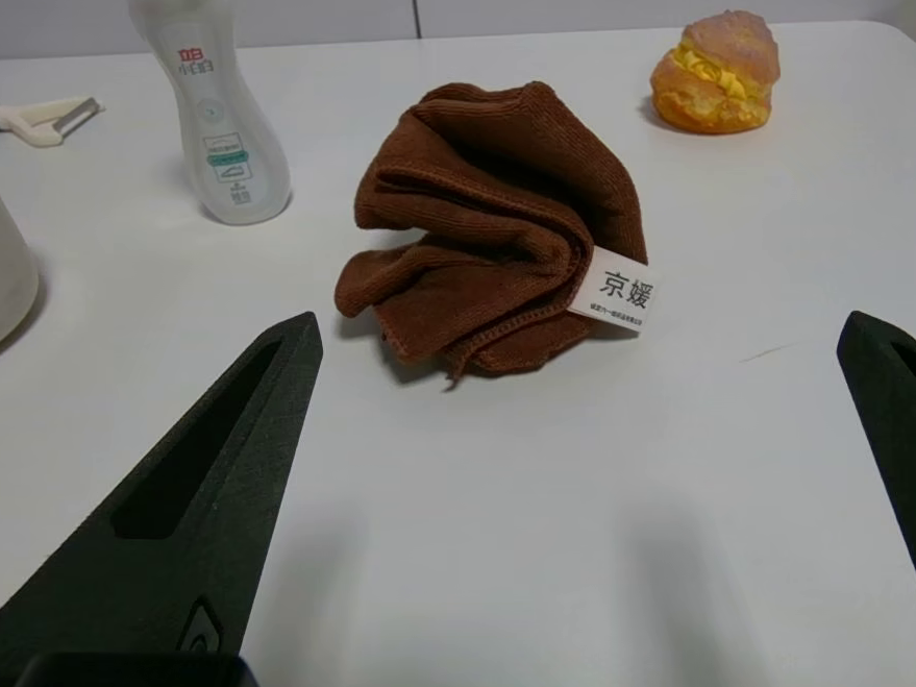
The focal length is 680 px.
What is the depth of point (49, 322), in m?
0.30
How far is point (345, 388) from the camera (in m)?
0.26
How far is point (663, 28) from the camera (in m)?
0.58
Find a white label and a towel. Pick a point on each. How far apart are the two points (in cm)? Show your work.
White label: pixel (616, 290), depth ≈ 26.5 cm
Towel: pixel (493, 219), depth ≈ 24.5 cm
Offset in the image plane ≈ 5.3 cm
Depth offset = 26.5 − 24.5 = 2.0 cm
Straight-line distance = √(offset in the image plane² + depth offset²) = √(5.3² + 2.0²) = 5.7 cm
